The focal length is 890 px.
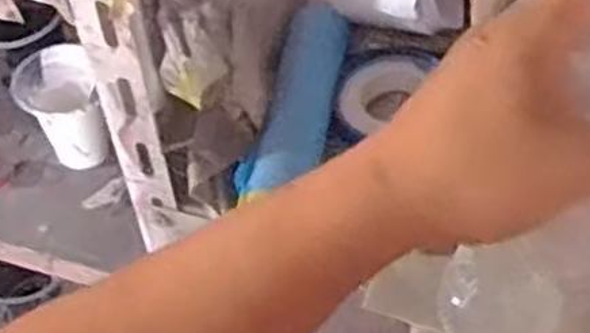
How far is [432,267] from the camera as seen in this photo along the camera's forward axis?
0.49 metres

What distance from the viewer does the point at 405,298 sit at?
492mm

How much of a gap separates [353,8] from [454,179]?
27.7 cm

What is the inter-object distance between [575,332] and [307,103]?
205 mm

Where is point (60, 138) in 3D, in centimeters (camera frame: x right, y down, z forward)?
(-21.5, -2.6, 83.8)

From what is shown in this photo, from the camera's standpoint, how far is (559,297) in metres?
0.46

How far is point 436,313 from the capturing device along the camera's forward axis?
0.48m

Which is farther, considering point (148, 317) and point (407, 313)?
point (407, 313)

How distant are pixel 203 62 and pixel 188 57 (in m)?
0.01

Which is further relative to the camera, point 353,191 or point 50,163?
point 50,163

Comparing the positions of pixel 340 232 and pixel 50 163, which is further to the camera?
pixel 50 163

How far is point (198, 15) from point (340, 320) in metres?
0.37

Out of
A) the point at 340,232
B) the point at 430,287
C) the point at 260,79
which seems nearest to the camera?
the point at 340,232

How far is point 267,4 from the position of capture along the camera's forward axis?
0.56 meters

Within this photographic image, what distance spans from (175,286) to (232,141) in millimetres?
222

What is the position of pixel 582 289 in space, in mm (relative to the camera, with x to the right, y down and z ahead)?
(151, 64, 461)

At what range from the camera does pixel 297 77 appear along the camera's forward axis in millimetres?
545

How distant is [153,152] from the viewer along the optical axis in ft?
1.67

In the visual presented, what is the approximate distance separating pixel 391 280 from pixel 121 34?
0.20 m

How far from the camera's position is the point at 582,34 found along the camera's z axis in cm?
31.9

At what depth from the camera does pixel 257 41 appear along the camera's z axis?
0.55 metres

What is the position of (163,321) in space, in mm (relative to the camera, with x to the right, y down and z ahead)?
(-44, 52, 303)

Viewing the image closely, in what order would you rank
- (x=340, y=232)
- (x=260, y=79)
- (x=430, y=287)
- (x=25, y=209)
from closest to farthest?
(x=340, y=232), (x=430, y=287), (x=260, y=79), (x=25, y=209)
